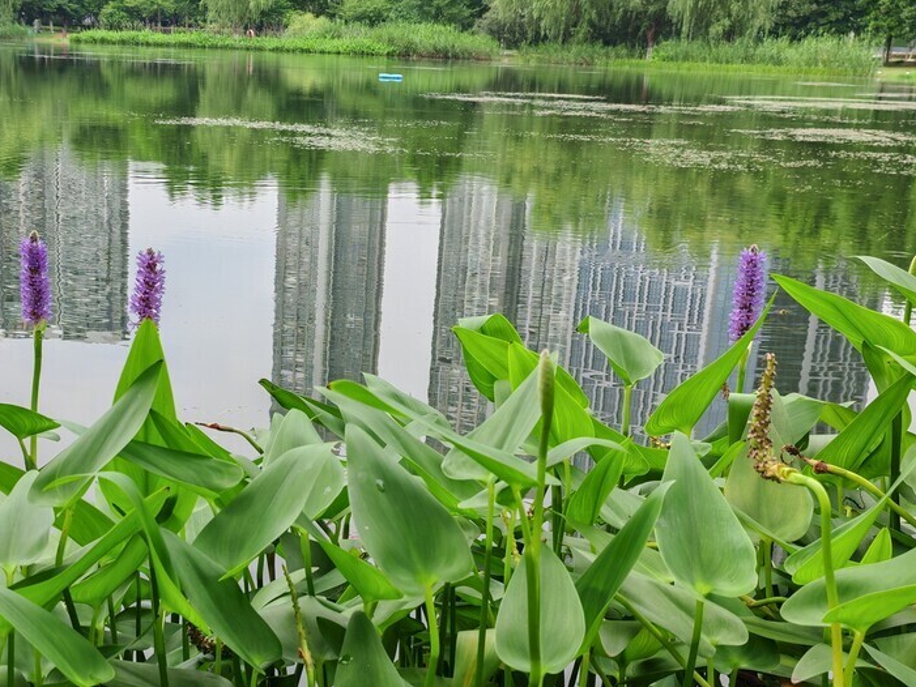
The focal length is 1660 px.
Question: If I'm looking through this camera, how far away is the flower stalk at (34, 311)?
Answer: Approximately 1.47m.

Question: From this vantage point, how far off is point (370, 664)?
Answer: Approximately 1.20m.

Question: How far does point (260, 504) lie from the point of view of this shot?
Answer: Approximately 1.23m.

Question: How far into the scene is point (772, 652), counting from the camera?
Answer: Approximately 1.28m.

